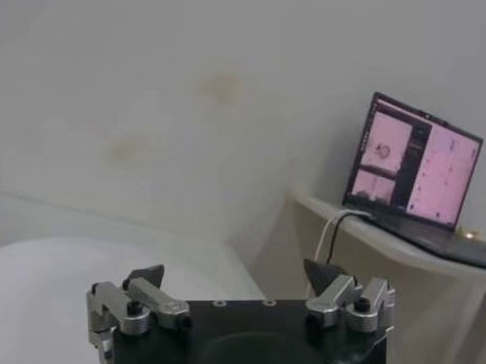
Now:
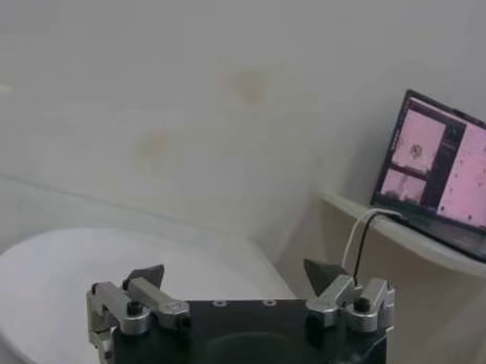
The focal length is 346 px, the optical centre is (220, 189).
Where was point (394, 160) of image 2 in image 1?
[363, 161]
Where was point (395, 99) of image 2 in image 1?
[364, 101]
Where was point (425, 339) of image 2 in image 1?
[400, 335]
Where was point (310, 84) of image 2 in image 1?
[281, 87]
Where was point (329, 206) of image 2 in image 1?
[303, 208]
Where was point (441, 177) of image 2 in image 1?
[409, 176]
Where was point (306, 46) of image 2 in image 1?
[275, 50]
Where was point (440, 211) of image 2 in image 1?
[409, 210]
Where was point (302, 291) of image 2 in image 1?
[278, 293]
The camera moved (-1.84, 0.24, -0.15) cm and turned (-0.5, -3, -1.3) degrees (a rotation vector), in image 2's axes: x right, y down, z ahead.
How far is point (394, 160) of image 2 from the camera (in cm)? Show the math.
In image 1: (363, 161)
Lens distortion: small
Corrected for the turn = (363, 161) rotated by (0.5, 3, 1.3) degrees = (385, 161)
Disparity in x = 385 - 394 = -9 px, too small to triangulate
Estimated depth ≈ 73.3 cm
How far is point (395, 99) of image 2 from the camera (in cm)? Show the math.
In image 1: (364, 101)
Lens distortion: small
Corrected for the turn = (364, 101) rotated by (0.5, 3, 1.3) degrees = (388, 99)
Disparity in x = 388 - 395 = -7 px, too small to triangulate
Estimated depth ≈ 78.8 cm
